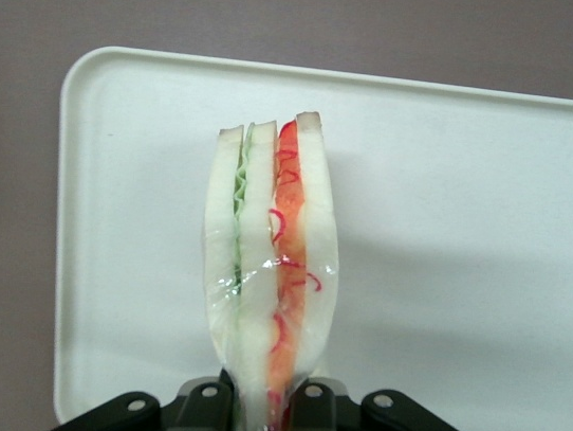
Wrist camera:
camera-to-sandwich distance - 0.132 metres
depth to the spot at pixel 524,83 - 0.245 metres
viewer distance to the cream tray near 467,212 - 0.256 metres
